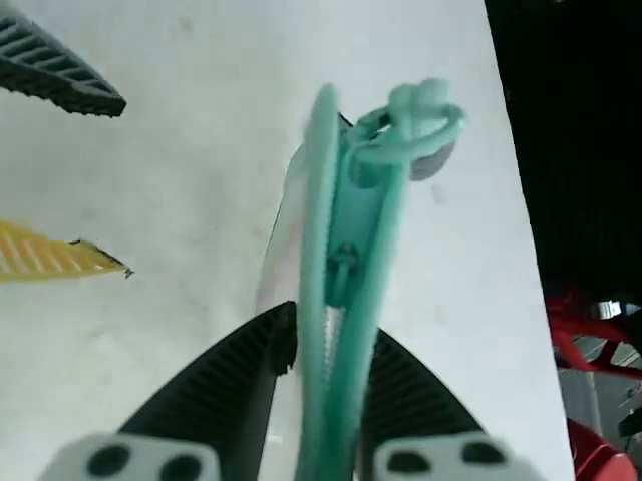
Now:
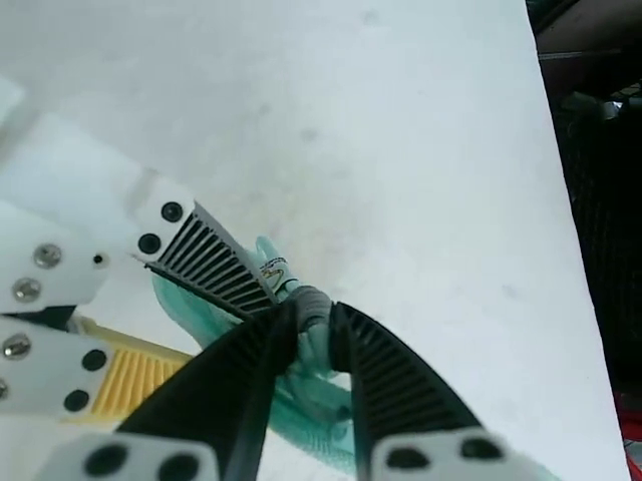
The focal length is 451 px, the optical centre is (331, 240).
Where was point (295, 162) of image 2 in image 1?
[161, 68]
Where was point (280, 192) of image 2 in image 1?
[145, 105]
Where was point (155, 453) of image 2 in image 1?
on the gripper
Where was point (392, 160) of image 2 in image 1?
[282, 62]
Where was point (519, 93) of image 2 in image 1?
out of view
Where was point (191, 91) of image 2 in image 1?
out of view
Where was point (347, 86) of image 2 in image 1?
out of view
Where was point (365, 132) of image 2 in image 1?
[246, 30]
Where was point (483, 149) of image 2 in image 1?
[387, 47]
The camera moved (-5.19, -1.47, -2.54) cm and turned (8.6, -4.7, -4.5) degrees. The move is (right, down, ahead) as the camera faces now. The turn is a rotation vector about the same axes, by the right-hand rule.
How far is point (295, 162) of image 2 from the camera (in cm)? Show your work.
In image 1: (161, 68)
Lens distortion: small
Without the rotation = (161, 68) rotated by (-8.6, 4.7, 4.5) degrees = (219, 135)
Disparity in x = 219 − 295 = -76 px
Pixels from centre = 219 − 331 = -112 px
Depth = (focal length × move right − pixels from centre × move ahead) / disparity = (451 × (-5.19) − (-112) × (-2.54)) / (-76) = (-2340.69 − 284.48) / (-76) = -2625.17 / (-76) = 34.5 cm
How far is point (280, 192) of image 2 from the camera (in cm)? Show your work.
In image 1: (145, 105)
Lens distortion: small
Without the rotation = (145, 105) rotated by (-8.6, 4.7, 4.5) degrees = (200, 167)
Disparity in x = 200 − 280 = -80 px
Pixels from centre = 200 − 331 = -131 px
Depth = (focal length × move right − pixels from centre × move ahead) / disparity = (451 × (-5.19) − (-131) × (-2.54)) / (-80) = (-2340.69 − 332.74) / (-80) = -2673.43 / (-80) = 33.4 cm
